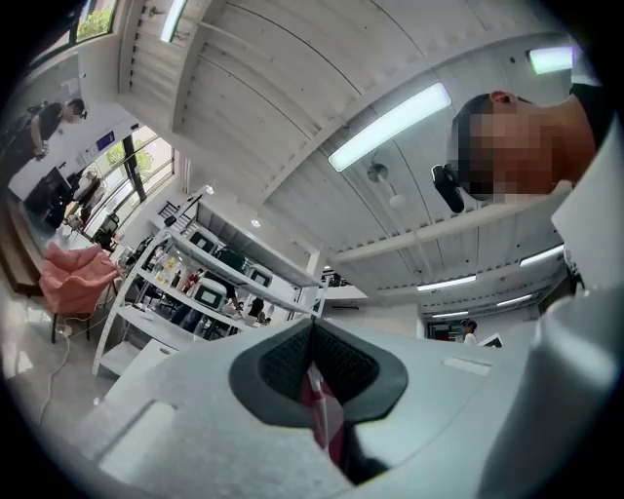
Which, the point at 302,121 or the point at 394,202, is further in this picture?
the point at 394,202

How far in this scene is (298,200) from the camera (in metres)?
2.03

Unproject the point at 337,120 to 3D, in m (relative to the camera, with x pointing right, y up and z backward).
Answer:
(0.246, 1.150, -1.050)

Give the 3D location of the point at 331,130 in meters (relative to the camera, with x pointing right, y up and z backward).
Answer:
(0.193, 1.106, -1.137)

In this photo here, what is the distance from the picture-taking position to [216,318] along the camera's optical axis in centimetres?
105.0

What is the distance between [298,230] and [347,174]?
113.5 centimetres

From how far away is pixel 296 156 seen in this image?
4.709 ft

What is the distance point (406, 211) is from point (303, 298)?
1777mm

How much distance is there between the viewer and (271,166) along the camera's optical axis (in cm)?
174.9

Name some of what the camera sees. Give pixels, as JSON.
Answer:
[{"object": "tablecloth", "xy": [320, 410]}]

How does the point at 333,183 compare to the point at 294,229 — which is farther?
the point at 294,229

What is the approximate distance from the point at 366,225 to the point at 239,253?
168.9 cm

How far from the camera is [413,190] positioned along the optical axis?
4.614ft

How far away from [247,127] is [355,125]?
1256 mm

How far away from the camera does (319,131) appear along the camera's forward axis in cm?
125.7

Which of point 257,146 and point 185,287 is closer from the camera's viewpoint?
point 185,287

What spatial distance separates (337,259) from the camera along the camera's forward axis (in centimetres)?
259.6

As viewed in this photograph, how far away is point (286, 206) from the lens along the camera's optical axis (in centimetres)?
218.2
